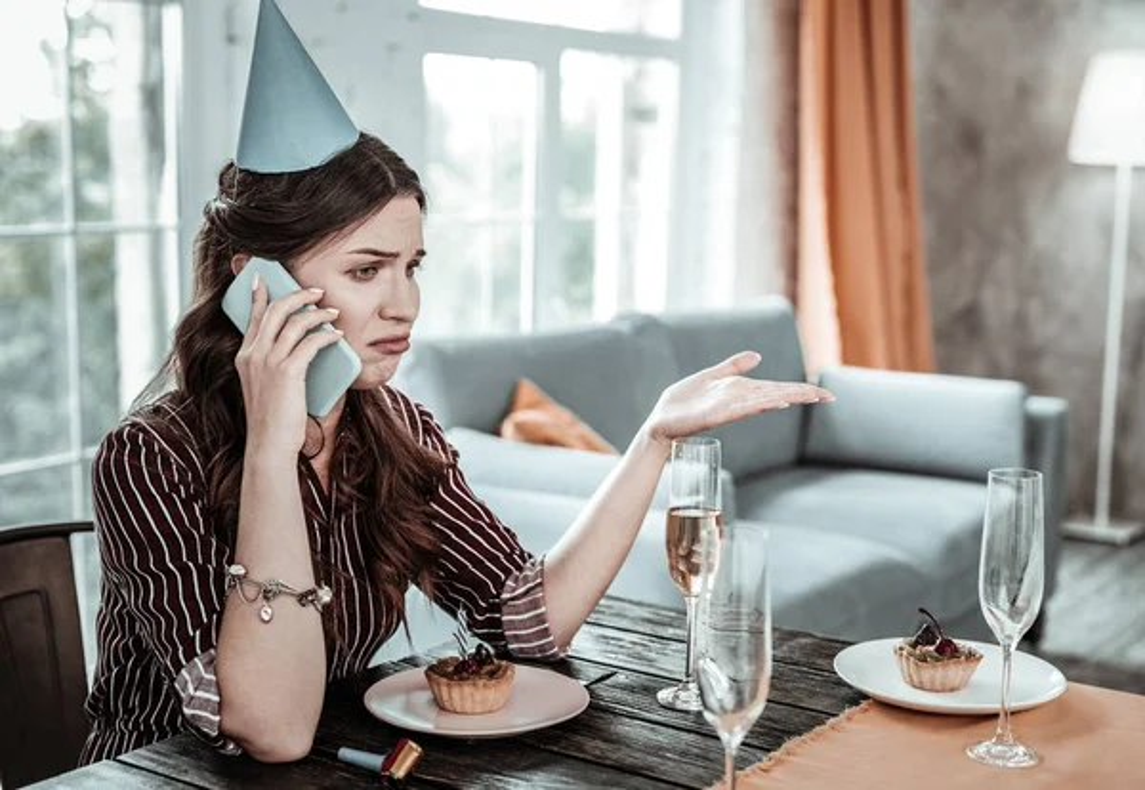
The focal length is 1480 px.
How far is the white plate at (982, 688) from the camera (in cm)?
148.9
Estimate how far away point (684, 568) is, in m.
1.515
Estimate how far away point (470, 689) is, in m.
1.394
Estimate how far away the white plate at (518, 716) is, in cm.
141.7
